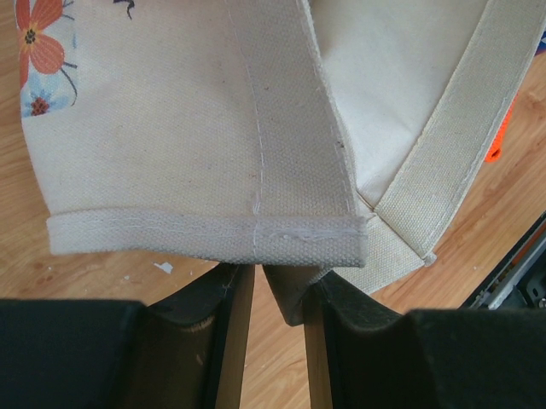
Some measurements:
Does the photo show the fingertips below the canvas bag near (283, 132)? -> Yes.
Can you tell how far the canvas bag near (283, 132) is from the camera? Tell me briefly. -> Estimated at 110 mm.
